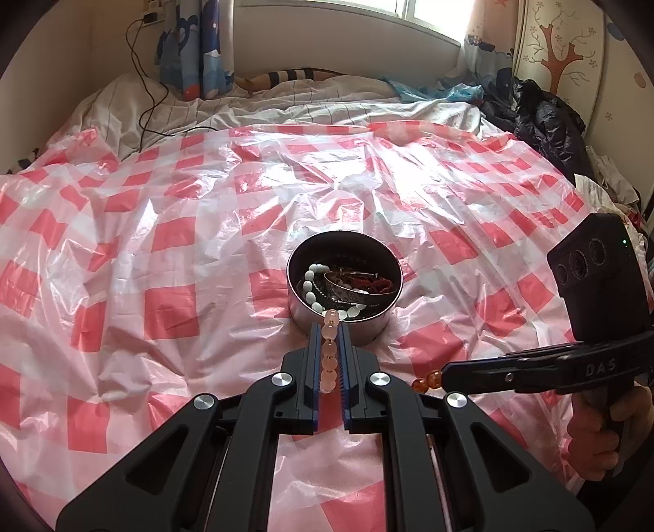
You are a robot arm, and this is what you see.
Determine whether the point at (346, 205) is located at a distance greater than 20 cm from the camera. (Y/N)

Y.

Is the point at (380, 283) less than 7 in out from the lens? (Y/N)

N.

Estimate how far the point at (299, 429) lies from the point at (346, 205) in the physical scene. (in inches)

12.2 in.

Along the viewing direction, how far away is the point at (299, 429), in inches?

2.6 in.

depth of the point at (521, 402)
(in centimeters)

14.9 cm.

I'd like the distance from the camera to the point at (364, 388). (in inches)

3.0 in.

